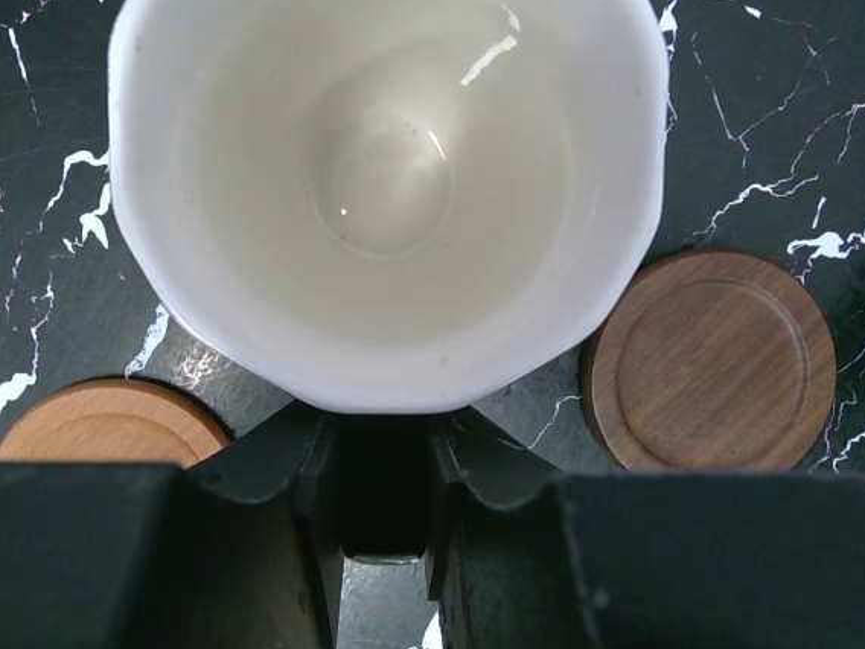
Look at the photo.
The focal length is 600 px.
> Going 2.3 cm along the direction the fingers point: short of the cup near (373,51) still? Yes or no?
Yes.
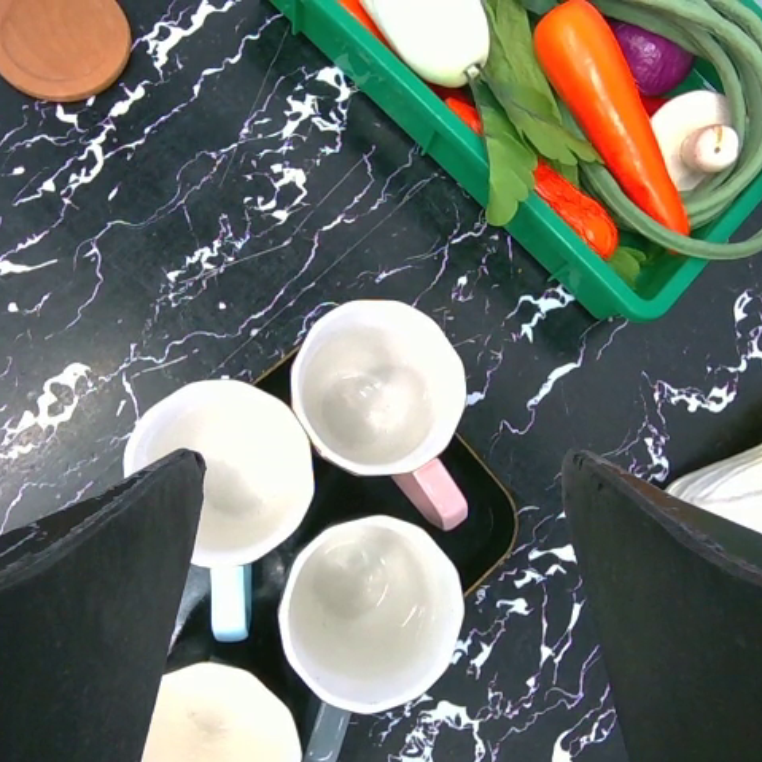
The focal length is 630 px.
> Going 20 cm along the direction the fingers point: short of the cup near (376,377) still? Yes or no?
No.
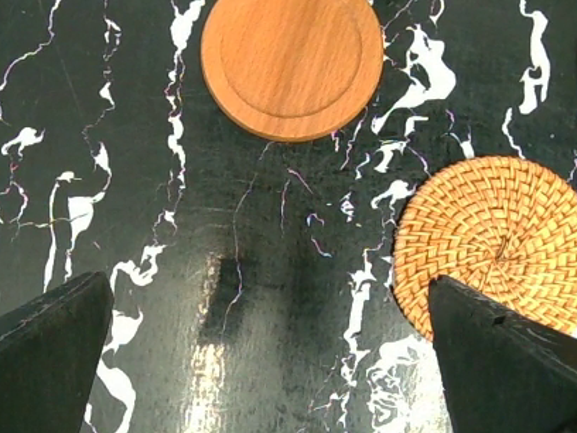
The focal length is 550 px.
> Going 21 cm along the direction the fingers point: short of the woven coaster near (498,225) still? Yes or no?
No.
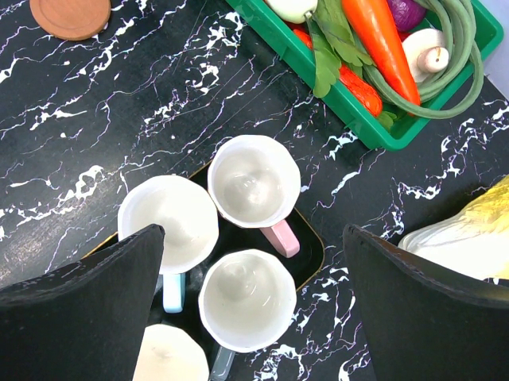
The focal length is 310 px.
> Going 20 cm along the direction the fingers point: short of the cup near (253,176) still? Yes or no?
No.
